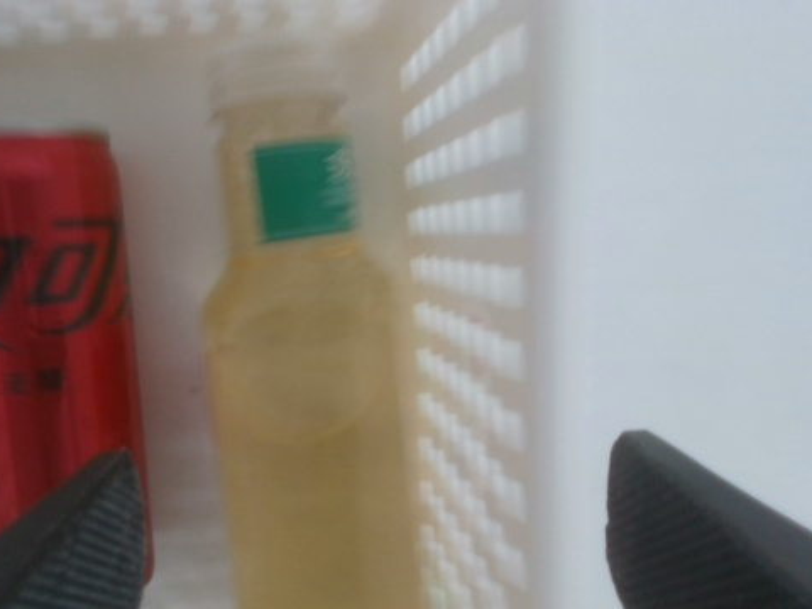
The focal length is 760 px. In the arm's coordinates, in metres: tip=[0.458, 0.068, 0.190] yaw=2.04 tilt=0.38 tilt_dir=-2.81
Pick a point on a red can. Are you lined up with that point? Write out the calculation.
Red can: pixel (27, 322)
Going straight down, the gripper lands at: (358, 411)
Offset right in the image: about -0.086 m
Offset up in the image: about 0.029 m
Image right, in the arm's axes = (cos(yaw), sin(yaw)) = (cos(2.04), sin(2.04)) = (-0.452, 0.892)
Image up, in the arm's axes = (-sin(yaw), cos(yaw)) = (-0.892, -0.452)
Move = offset right * image right + offset up * image up = -0.086 * (-0.452, 0.892) + 0.029 * (-0.892, -0.452) = (0.013, -0.090) m
Target = tip + move = (0.458, 0.068) + (0.013, -0.090) = (0.471, -0.022) m
Length of the move = sqrt(0.013^2 + (-0.090)^2) = 0.091 m
Lined up (within 0.02 m)? 0.091 >= 0.02, so no
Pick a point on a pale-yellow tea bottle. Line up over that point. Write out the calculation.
Pale-yellow tea bottle: pixel (305, 373)
Going straight down, the gripper lands at: (358, 411)
Offset right in the image: about -0.014 m
Offset up in the image: about 0.012 m
Image right, in the arm's axes = (cos(yaw), sin(yaw)) = (cos(2.04), sin(2.04)) = (-0.452, 0.892)
Image up, in the arm's axes = (-sin(yaw), cos(yaw)) = (-0.892, -0.452)
Move = offset right * image right + offset up * image up = -0.014 * (-0.452, 0.892) + 0.012 * (-0.892, -0.452) = (-0.004, -0.018) m
Target = tip + move = (0.458, 0.068) + (-0.004, -0.018) = (0.454, 0.050) m
Length of the move = sqrt((-0.004)^2 + (-0.018)^2) = 0.018 m
Lined up before moving (within 0.02 m)? 0.018 < 0.02, so yes
